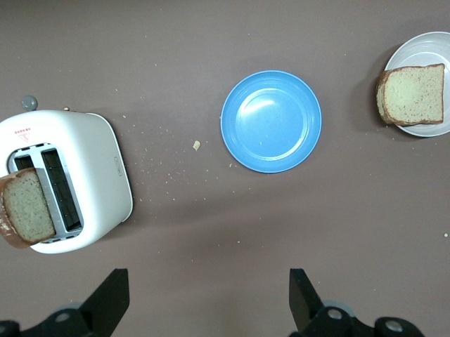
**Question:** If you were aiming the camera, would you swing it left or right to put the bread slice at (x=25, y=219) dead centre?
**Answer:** Left.

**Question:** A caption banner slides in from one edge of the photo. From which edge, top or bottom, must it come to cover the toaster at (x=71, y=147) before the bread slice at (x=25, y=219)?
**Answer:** Top.

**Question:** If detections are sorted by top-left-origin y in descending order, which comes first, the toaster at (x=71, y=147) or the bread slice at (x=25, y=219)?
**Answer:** The bread slice.

